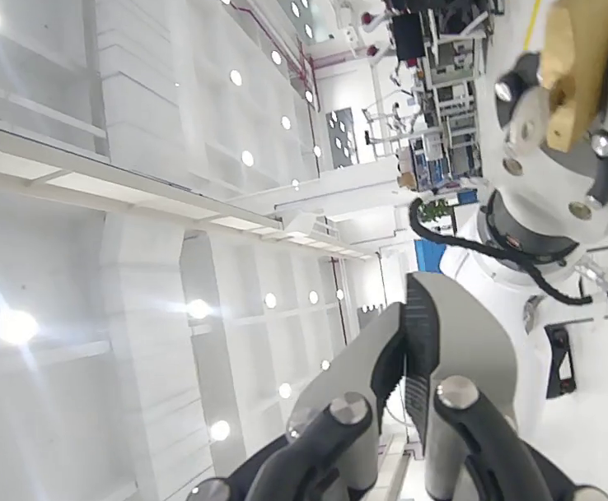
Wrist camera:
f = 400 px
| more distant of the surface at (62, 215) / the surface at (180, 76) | surface at (180, 76) |
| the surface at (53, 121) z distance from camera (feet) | 12.3 |
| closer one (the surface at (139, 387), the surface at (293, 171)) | surface at (139, 387) |
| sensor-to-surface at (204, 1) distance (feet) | 18.7 |
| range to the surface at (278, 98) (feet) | 22.5 |
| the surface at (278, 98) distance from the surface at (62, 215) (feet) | 14.0 |
